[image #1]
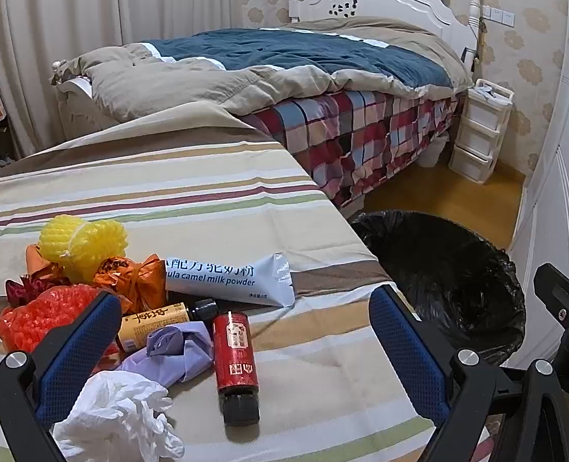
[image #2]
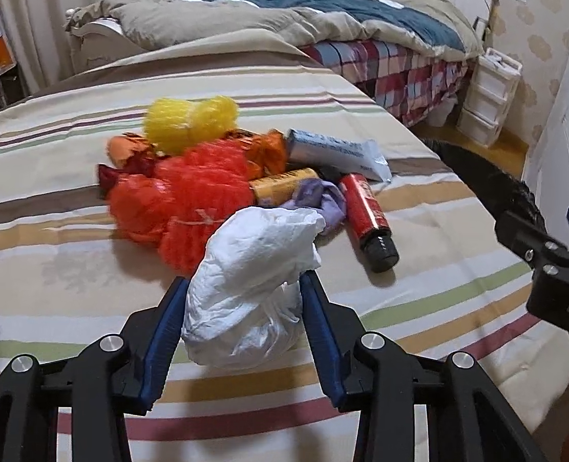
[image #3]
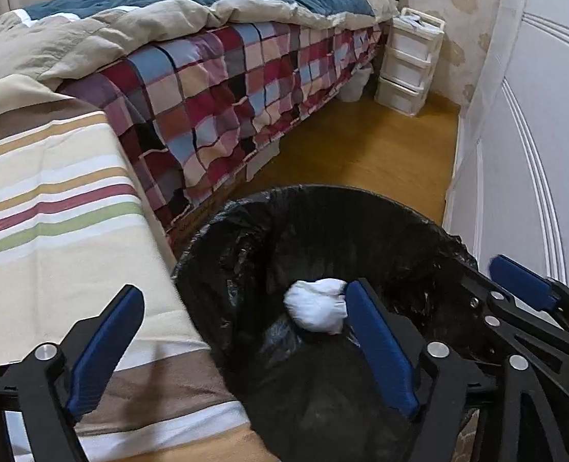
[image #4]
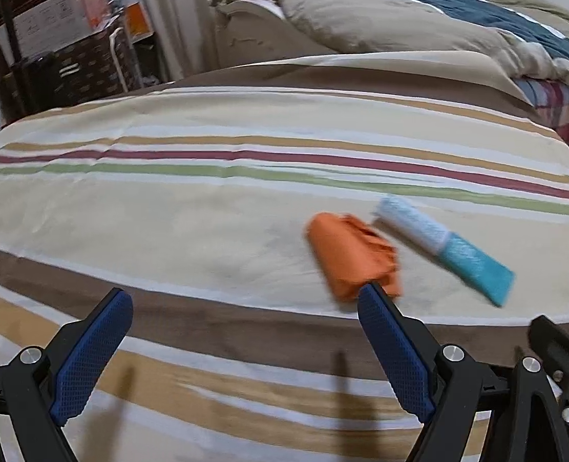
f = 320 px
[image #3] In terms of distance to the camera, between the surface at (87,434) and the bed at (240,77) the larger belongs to the bed at (240,77).
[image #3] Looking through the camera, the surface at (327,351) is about 1 ft away.
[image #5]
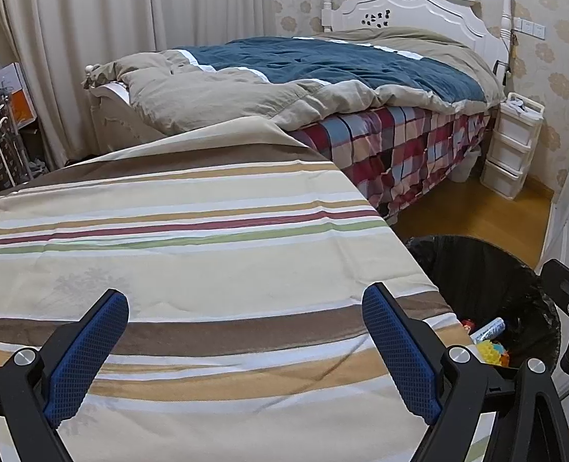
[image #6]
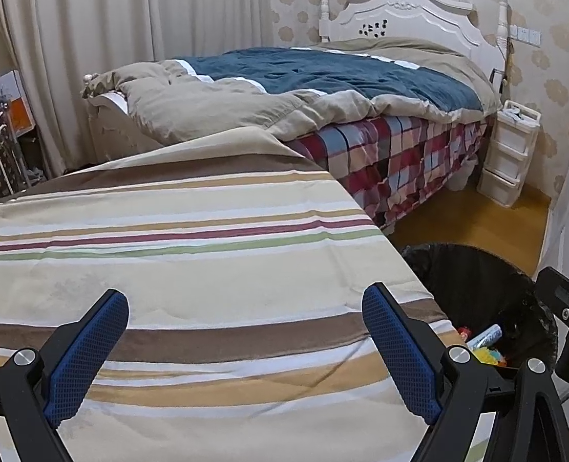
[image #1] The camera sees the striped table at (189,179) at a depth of 1 ft.
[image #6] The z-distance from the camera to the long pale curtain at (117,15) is 5 ft.
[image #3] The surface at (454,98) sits 6 ft from the camera.
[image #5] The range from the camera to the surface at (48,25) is 4 ft.
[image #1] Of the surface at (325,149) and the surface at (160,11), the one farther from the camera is the surface at (160,11).
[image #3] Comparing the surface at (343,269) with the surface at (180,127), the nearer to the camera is the surface at (343,269).
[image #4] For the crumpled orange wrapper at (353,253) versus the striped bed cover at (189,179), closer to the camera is the crumpled orange wrapper.
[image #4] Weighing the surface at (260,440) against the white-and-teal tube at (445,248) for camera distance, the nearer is the surface at (260,440).
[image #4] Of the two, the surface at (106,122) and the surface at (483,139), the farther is the surface at (106,122).
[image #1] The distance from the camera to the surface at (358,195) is 3 ft.
